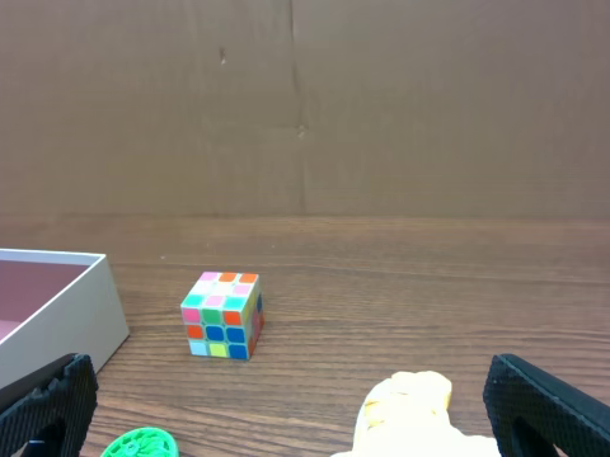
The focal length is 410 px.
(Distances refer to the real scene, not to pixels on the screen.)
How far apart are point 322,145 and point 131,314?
33.6 centimetres

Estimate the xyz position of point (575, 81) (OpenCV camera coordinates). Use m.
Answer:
(0.327, -0.178, 0.512)

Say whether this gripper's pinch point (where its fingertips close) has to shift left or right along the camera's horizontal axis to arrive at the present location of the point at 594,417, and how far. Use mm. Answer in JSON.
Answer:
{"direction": "right", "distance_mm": 50}

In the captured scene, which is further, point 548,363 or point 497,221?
point 497,221

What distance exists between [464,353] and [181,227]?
437mm

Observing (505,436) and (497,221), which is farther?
(497,221)

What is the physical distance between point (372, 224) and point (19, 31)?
0.586 m

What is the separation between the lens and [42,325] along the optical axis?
29.1 centimetres

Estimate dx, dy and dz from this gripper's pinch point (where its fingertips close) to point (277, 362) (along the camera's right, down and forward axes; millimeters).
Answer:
(-19, 83, 265)

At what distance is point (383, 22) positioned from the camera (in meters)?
0.511

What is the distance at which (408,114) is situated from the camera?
555mm

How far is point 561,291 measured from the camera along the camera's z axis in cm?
43.3

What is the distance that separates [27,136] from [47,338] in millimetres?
499

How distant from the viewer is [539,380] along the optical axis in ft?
0.261

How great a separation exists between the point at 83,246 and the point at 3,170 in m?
0.259

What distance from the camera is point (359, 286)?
18.12 inches

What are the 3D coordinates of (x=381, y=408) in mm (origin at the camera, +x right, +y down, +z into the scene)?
(47, 110, 255)

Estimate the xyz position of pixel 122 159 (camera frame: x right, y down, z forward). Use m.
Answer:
(-0.292, -0.111, 0.643)

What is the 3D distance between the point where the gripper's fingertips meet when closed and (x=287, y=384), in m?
0.261

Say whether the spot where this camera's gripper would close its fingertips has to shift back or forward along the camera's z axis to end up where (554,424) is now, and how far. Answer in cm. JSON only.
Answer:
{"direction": "back", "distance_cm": 2.1}

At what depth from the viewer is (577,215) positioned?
22.88 inches

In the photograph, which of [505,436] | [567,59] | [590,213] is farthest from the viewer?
[590,213]

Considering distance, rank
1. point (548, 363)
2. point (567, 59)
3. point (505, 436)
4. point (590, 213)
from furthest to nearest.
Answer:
1. point (590, 213)
2. point (567, 59)
3. point (548, 363)
4. point (505, 436)

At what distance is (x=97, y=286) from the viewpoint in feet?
1.149

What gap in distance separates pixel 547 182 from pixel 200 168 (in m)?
0.493

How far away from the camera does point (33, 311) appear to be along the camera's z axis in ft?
1.367

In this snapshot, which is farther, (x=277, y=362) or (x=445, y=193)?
(x=445, y=193)
